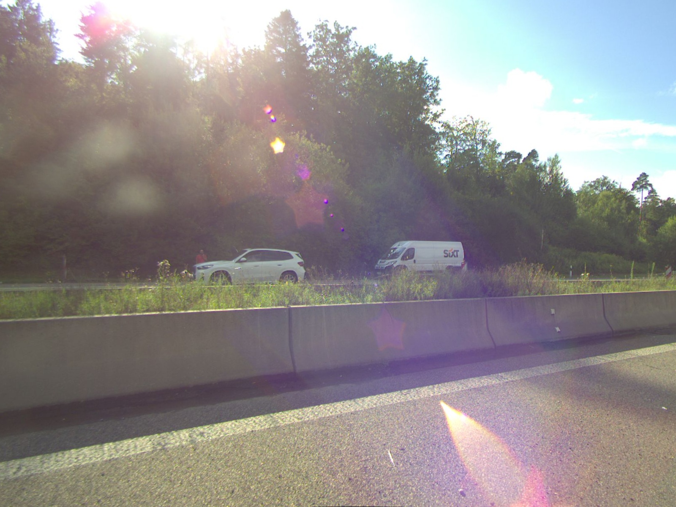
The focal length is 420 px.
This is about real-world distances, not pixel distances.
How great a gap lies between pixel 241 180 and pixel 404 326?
21.5m

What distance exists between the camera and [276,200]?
2655cm

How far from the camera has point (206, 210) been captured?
2855 cm

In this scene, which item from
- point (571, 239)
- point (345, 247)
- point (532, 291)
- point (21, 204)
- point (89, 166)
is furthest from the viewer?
point (571, 239)

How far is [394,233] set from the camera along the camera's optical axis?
31.9 meters

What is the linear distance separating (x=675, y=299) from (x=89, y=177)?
27078 millimetres

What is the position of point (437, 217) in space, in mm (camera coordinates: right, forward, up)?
(8509, 34997, 2953)

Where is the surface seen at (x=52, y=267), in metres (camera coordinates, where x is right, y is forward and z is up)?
(-14.69, 22.26, -0.69)

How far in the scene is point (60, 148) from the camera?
23.6 metres

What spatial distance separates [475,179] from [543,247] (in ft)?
92.6

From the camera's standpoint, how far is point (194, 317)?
191 inches

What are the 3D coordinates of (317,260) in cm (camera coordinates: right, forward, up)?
(-87, 1776, -31)

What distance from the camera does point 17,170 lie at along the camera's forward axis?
23.1 m

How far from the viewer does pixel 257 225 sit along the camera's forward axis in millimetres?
27794

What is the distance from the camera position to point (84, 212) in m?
24.6

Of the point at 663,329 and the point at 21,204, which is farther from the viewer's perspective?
the point at 21,204

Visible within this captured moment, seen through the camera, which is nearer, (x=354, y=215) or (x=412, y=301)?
(x=412, y=301)

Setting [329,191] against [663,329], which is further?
[329,191]

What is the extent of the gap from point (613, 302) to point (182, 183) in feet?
76.0

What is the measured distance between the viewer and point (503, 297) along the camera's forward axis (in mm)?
7156

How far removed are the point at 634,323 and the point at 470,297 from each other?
4853mm

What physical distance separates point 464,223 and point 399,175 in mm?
7936

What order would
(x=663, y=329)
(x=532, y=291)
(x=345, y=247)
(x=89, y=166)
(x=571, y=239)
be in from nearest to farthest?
(x=532, y=291)
(x=663, y=329)
(x=89, y=166)
(x=345, y=247)
(x=571, y=239)
